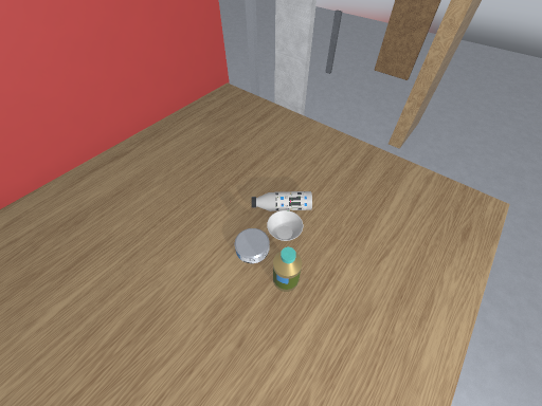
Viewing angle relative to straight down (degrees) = 38
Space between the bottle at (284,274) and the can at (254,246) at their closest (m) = 0.04
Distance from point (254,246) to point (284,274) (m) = 0.13
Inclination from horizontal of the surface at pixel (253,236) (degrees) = 0
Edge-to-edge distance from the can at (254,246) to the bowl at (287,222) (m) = 0.01
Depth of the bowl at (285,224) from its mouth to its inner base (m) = 0.04
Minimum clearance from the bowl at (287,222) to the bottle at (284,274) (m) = 0.05
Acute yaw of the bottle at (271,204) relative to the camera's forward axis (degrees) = 88
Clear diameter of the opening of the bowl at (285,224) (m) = 0.09
